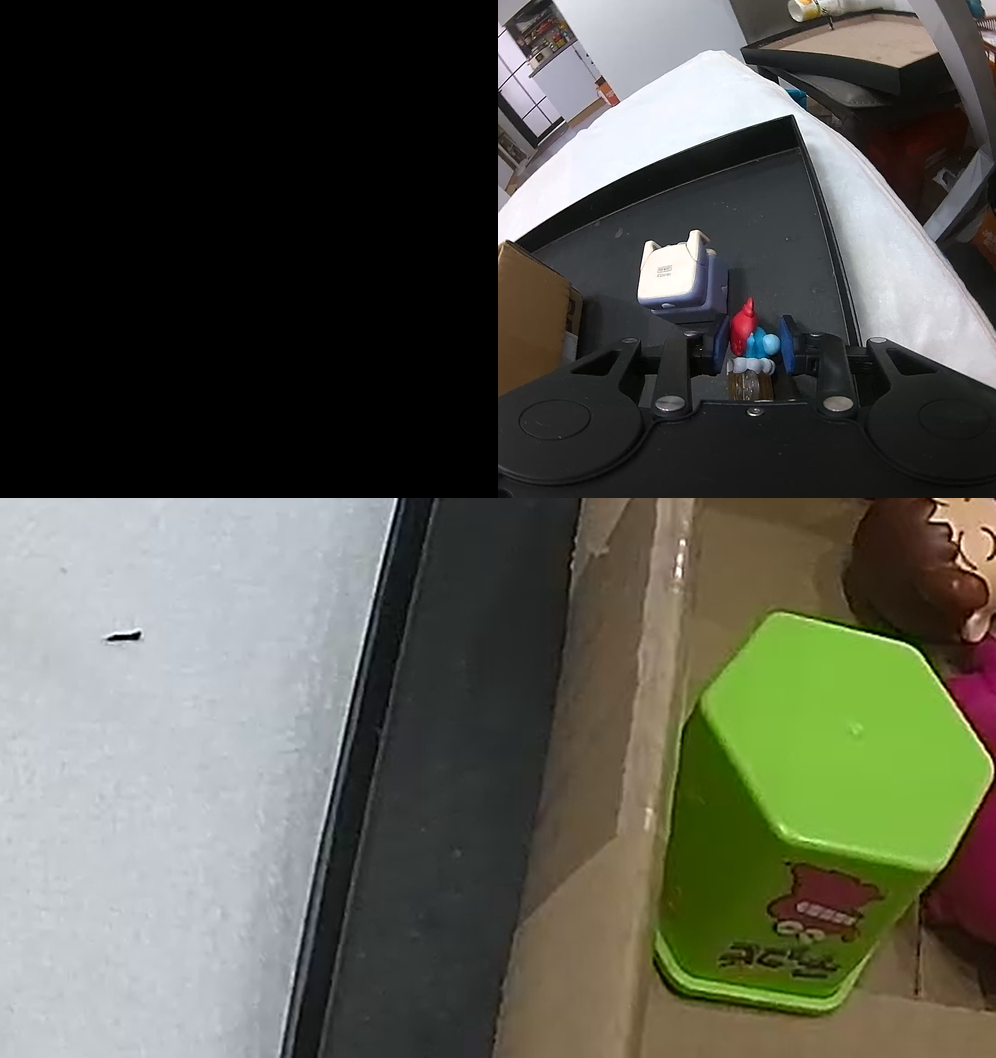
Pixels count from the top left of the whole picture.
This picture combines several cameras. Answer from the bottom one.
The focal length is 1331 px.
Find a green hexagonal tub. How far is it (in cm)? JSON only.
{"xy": [819, 806], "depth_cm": 19.9}
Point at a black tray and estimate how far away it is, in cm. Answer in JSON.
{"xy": [406, 717], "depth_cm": 25.7}
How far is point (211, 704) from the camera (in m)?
0.254
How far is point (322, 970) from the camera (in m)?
0.229
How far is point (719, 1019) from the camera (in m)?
0.238
